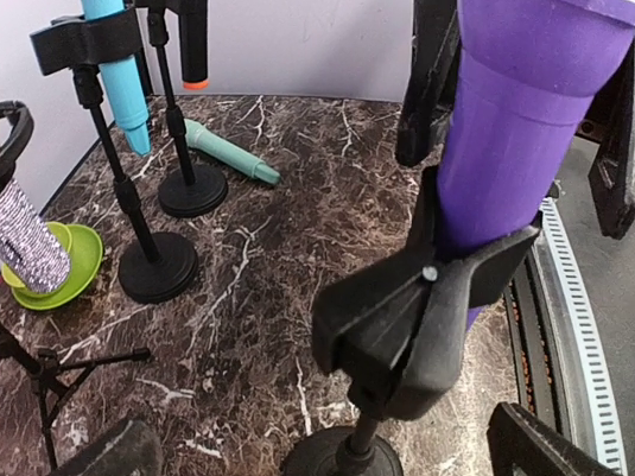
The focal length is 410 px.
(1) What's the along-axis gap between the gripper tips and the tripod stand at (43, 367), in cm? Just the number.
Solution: 16.5
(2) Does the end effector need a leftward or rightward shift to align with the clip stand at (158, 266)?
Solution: left
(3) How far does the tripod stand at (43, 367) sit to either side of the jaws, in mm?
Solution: left: 267
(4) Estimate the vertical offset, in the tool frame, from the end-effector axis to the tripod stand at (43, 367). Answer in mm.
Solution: down: 170
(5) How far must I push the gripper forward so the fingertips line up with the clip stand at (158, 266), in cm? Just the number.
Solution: 35.3
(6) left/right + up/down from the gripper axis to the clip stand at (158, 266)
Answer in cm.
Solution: left: 20.2; down: 16.1
